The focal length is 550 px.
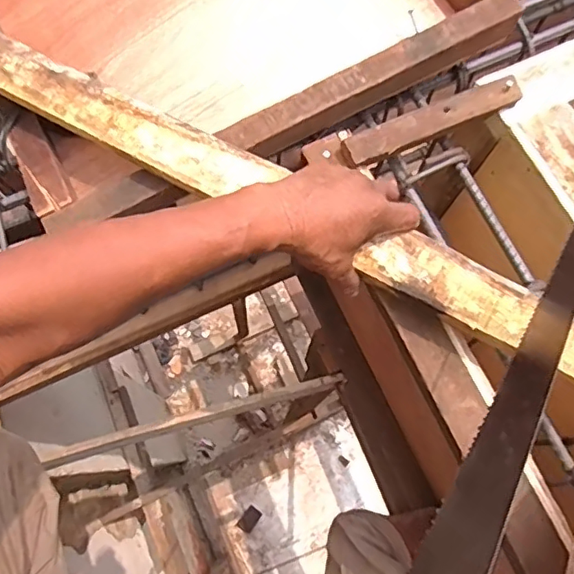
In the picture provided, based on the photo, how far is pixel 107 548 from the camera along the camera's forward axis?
5.530 feet

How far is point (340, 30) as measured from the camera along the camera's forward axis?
23.77 inches

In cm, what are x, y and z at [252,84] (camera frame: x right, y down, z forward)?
(-4.0, -22.5, 59.6)

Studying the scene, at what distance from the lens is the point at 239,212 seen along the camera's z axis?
39.1 centimetres

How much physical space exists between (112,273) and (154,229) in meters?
0.045

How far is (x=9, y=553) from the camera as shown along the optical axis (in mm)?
496

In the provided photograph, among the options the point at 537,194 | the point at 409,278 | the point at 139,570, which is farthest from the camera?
the point at 139,570

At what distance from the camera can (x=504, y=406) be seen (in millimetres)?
375

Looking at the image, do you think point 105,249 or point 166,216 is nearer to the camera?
point 105,249

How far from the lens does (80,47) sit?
611mm

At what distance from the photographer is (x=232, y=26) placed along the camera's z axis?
0.614 metres

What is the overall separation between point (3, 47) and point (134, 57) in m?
0.144

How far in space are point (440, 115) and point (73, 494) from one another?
1619mm

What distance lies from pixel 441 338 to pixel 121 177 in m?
0.345

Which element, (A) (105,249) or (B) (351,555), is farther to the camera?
(B) (351,555)

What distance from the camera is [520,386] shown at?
1.202ft

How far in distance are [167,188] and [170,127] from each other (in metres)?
0.061

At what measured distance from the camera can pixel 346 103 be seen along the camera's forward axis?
0.549m

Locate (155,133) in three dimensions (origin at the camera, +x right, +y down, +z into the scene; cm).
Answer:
(-12.4, -14.4, 49.7)

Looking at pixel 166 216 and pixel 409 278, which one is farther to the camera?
pixel 409 278

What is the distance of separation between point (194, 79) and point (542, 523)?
54.6cm

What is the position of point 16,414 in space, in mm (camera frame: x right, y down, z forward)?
(-600, 278, 1180)

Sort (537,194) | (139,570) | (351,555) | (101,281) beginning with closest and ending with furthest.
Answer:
1. (101,281)
2. (537,194)
3. (351,555)
4. (139,570)
